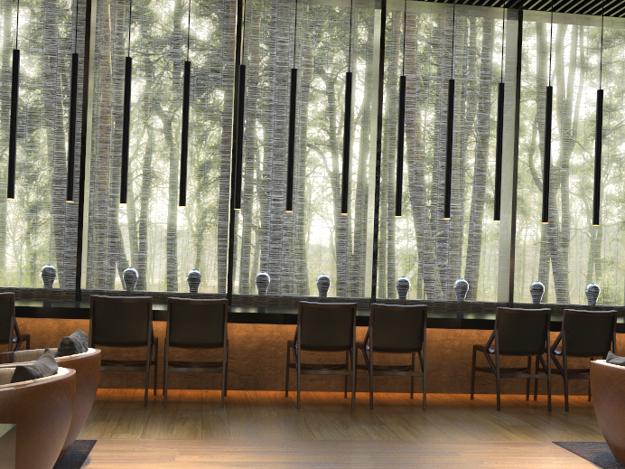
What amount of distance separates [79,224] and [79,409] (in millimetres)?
4164

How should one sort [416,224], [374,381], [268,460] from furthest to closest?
[416,224]
[374,381]
[268,460]

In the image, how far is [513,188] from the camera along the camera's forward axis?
857cm

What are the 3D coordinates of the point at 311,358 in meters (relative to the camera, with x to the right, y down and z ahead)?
(-0.01, 1.09, 7.01)

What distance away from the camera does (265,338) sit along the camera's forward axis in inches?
274

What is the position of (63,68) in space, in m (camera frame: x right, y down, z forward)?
(-2.49, -1.66, 8.06)

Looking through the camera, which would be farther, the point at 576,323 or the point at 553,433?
the point at 576,323

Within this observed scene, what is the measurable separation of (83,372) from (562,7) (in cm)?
665

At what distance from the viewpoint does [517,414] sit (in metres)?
6.22

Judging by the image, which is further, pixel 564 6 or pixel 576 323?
pixel 564 6

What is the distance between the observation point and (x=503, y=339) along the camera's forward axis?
6.49 metres

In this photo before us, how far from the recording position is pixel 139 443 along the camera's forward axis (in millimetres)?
4753

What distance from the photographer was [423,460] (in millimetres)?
4572

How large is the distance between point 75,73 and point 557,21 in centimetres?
515

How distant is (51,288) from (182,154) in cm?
218

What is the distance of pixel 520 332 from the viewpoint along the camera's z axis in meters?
6.49

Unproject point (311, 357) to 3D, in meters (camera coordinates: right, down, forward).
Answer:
(-0.01, 1.08, 7.01)

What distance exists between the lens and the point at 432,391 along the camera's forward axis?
7145mm

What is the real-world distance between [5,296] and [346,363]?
9.03 feet

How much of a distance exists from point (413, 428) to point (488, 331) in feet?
6.62

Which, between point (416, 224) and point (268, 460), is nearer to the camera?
point (268, 460)

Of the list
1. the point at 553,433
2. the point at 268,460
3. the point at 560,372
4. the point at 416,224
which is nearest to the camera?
the point at 268,460

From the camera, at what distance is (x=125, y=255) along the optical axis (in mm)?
20717
